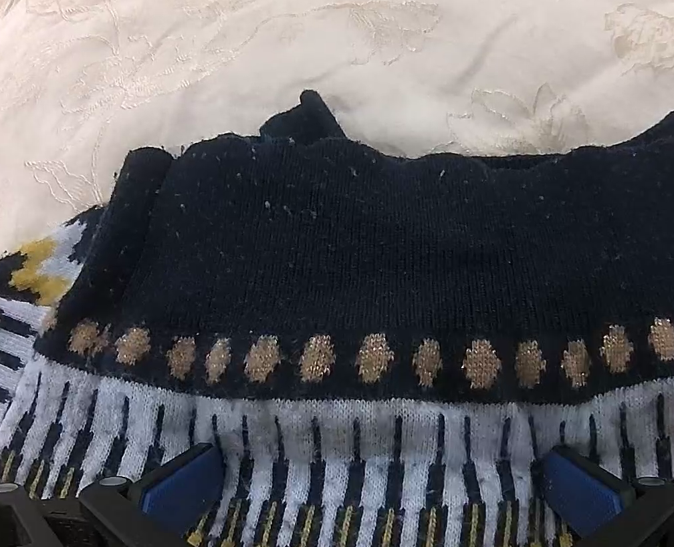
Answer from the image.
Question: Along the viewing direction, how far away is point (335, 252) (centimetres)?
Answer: roughly 14.2 centimeters

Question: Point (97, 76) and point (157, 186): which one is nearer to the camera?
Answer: point (157, 186)

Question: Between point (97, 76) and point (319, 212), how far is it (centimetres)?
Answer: roughly 15.4 centimeters

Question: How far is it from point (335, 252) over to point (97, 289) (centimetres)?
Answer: roughly 7.9 centimeters

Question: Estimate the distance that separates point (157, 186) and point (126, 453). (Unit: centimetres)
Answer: roughly 8.8 centimeters

